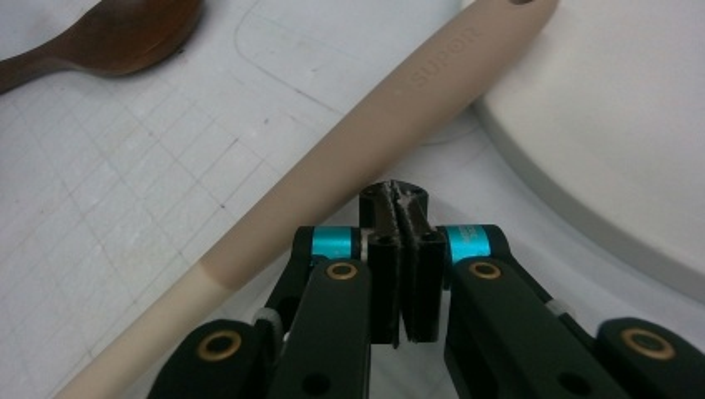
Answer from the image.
Prompt: Compute the depth of pixel (283, 295) in camera coordinates.
[A] 7 cm
[B] 2 cm
[C] 4 cm
Response: [A]

Prompt: How far does pixel (629, 187) lie from the point of view of this shot?
[A] 4 cm
[B] 9 cm
Response: [B]

Prompt: How far from the camera would you say pixel (429, 115) is?
[A] 3 cm
[B] 2 cm
[C] 10 cm
[D] 6 cm
Response: [C]

Prompt: Which is further into the scene, pixel (82, 40) or pixel (49, 330)?
[A] pixel (49, 330)
[B] pixel (82, 40)
Response: [B]

Prompt: I'd like to know the distance between pixel (49, 330) and pixel (283, 295).
[A] 5 cm
[B] 22 cm
[C] 13 cm
[D] 8 cm
Response: [C]

Prompt: Please report the distance between the lens and pixel (280, 82).
[A] 16 cm
[B] 30 cm
[C] 8 cm
Response: [A]

Prompt: What's the as-the-crow-flies distance from pixel (629, 187) to pixel (82, 40)?
[A] 27 cm
[B] 57 cm
Response: [A]

